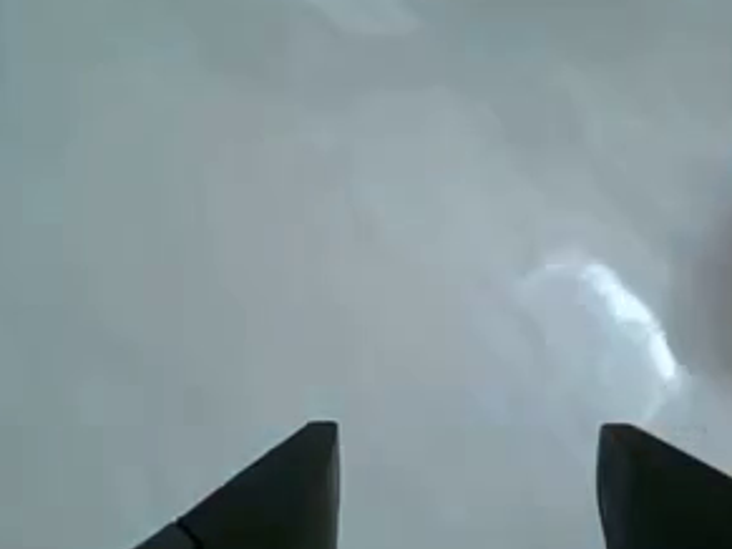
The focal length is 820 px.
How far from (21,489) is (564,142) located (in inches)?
10.51

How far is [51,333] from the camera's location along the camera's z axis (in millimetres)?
361

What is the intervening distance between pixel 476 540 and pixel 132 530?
139mm

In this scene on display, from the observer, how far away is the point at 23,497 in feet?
1.120

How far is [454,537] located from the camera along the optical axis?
290 millimetres

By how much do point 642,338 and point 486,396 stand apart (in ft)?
0.200

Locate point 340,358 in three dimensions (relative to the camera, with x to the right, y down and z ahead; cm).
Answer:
(-1.0, 3.4, 32.2)

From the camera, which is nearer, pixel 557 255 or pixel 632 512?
pixel 632 512

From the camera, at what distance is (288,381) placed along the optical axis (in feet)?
1.067

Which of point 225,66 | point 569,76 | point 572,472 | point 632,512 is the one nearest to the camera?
point 632,512

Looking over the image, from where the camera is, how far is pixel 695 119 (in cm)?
31.3

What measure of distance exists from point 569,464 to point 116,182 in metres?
0.232

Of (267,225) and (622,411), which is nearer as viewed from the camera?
(622,411)

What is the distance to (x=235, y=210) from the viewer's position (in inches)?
13.94

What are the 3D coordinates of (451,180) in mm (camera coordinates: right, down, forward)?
(35, -38, 332)

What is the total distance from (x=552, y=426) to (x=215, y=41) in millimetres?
231

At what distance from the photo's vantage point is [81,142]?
38.6 centimetres

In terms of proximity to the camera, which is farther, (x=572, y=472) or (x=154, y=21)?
(x=154, y=21)

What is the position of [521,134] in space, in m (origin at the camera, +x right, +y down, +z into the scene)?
(0.063, -0.056, 0.330)

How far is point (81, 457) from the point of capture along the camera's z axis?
1.115 ft

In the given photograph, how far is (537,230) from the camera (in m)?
0.316

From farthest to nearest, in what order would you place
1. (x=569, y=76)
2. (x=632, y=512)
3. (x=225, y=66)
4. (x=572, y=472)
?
1. (x=225, y=66)
2. (x=569, y=76)
3. (x=572, y=472)
4. (x=632, y=512)

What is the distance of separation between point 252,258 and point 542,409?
13.5 cm
